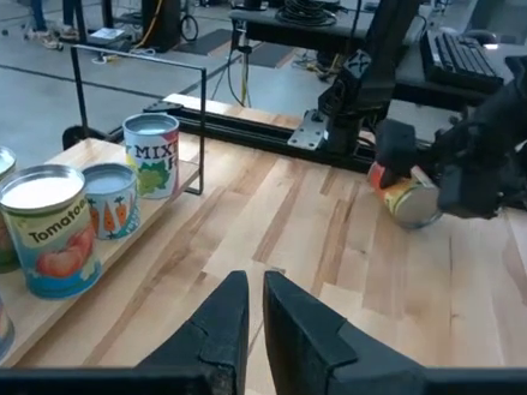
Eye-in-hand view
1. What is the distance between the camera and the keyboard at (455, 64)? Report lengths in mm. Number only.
882
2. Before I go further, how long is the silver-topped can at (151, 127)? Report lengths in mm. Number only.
102
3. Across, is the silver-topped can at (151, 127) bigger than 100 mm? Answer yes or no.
no
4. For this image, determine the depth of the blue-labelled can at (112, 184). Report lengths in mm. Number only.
403
